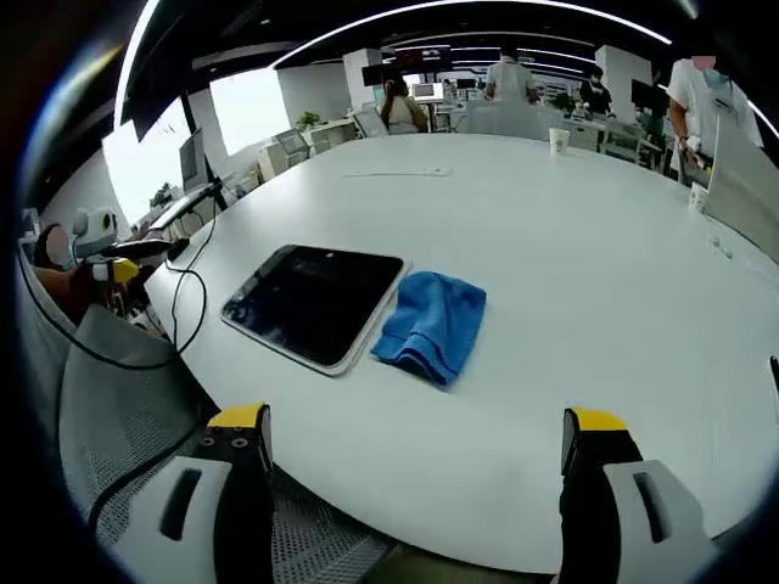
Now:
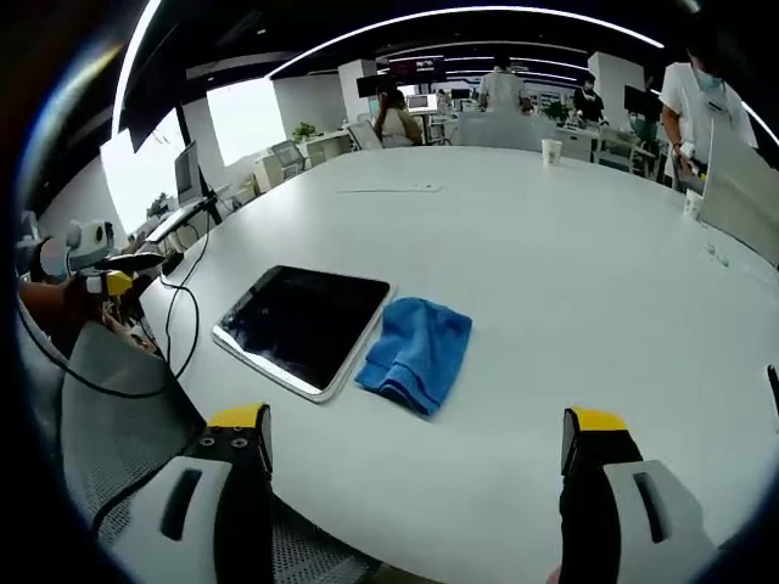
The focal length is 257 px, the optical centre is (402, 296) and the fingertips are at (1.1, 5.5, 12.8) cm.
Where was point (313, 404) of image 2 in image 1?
[327, 377]
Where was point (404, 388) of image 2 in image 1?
[423, 357]
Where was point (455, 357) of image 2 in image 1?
[471, 327]
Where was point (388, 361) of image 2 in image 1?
[405, 333]
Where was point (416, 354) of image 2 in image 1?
[434, 324]
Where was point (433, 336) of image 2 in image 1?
[449, 309]
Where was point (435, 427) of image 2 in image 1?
[452, 398]
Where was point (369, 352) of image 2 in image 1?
[384, 324]
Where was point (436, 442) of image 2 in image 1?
[450, 417]
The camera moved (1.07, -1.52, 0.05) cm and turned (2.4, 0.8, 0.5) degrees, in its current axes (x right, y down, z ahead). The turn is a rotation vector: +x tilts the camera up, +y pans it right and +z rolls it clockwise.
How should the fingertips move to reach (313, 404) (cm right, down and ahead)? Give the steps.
In image 1: (327, 377)
Lens distortion: too large to triangulate
Estimated depth ~ 20.2 cm
Right of the camera ~ -7.9 cm
Down from the camera ~ 9.5 cm
From the fingertips = (right, down, depth) - fingertips = (-7.9, 9.5, 20.2) - (1.1, 5.5, 12.8) = (-9.0, 4.0, 7.4) cm
Would closing now pinch that exact spot? no
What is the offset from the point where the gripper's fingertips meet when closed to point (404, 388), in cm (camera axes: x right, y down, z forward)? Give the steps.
In image 1: (423, 357)
Lens distortion: too large to triangulate
Estimated depth ~ 18.2 cm
Right of the camera ~ 0.1 cm
Down from the camera ~ 6.9 cm
From the fingertips = (right, down, depth) - fingertips = (0.1, 6.9, 18.2) - (1.1, 5.5, 12.8) = (-1.0, 1.4, 5.4) cm
Would closing now pinch that exact spot? no
